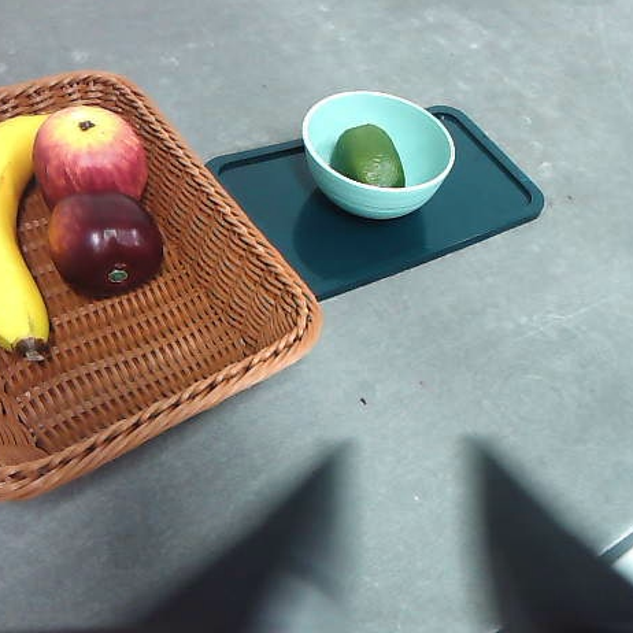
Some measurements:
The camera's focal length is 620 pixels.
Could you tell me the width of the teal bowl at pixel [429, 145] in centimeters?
I'd say 11.7 cm.

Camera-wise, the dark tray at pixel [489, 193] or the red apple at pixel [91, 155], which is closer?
It looks like the red apple is nearer.

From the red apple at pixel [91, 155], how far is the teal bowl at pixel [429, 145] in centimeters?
approx 24.9 cm

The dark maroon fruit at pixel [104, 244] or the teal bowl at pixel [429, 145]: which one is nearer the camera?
The dark maroon fruit is in front.

